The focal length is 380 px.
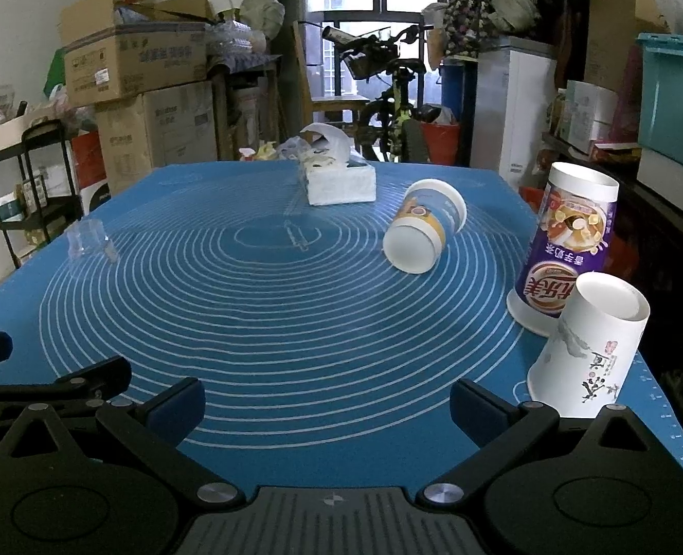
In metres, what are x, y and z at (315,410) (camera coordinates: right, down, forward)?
(-0.014, 0.072, 0.201)

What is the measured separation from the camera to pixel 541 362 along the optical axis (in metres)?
0.200

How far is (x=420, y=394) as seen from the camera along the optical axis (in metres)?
0.210

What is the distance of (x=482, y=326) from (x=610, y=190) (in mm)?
132

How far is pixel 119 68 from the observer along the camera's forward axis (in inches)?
30.62

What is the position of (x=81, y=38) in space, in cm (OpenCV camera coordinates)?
(-71.3, -67.4, 73.0)

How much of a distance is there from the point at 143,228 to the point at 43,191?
3.279 ft

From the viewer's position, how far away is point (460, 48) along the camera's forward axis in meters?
1.680

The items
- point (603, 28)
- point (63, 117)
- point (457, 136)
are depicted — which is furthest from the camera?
point (457, 136)

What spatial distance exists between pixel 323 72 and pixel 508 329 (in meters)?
2.860

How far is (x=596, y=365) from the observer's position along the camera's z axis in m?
0.161

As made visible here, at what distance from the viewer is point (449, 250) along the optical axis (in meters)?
0.364

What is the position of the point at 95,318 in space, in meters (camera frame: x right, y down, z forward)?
(-0.202, 0.032, 0.270)

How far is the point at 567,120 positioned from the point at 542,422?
1.174 meters

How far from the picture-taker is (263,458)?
0.568ft

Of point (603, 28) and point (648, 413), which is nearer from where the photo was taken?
point (648, 413)

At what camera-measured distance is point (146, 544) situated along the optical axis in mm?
39

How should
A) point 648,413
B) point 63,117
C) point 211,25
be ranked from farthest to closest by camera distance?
point 211,25, point 63,117, point 648,413

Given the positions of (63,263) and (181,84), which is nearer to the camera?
(63,263)

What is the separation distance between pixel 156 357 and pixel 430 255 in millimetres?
222

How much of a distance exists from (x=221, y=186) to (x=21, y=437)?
0.528 metres

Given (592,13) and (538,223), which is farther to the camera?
(592,13)

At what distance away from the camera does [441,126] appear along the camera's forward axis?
193.6cm
